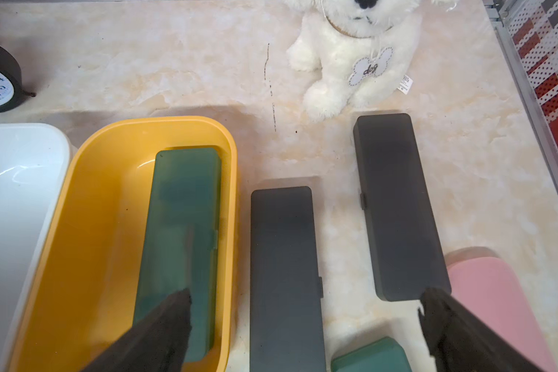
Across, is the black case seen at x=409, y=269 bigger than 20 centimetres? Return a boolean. False
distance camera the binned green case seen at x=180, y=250 25.1 centimetres
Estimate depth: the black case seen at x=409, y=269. 24.6 centimetres
